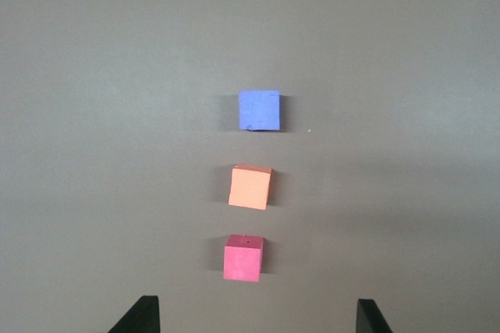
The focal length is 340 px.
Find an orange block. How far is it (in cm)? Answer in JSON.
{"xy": [251, 186], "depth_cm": 53.0}
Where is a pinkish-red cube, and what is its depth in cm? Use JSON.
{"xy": [244, 258], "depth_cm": 55.6}
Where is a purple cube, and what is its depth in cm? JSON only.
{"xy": [260, 110], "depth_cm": 51.3}
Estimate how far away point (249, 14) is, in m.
0.541
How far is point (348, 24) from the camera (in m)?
0.541
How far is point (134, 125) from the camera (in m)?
0.578
